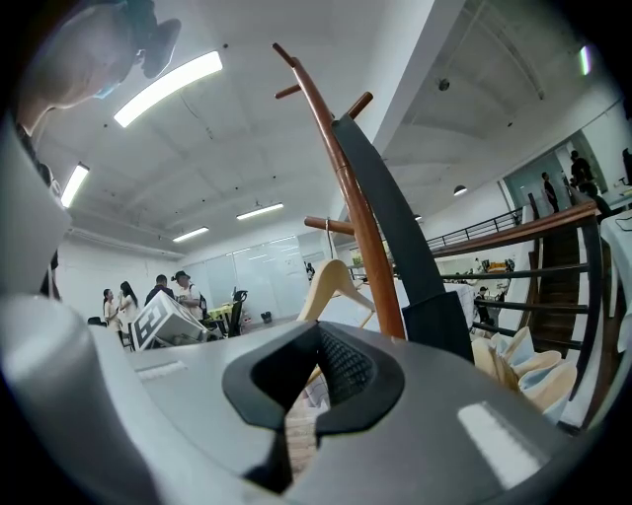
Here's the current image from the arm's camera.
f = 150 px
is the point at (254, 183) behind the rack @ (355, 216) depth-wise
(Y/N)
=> Y
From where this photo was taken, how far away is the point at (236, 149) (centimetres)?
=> The point at (236, 149) sits about 238.7 cm away.
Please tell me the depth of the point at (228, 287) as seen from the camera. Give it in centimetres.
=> Approximately 432.3 cm.
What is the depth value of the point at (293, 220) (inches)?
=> Close to 187.9 in.
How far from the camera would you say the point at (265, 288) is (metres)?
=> Its depth is about 4.373 m.
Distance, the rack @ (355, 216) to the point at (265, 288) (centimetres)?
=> Estimated: 467.3 cm.
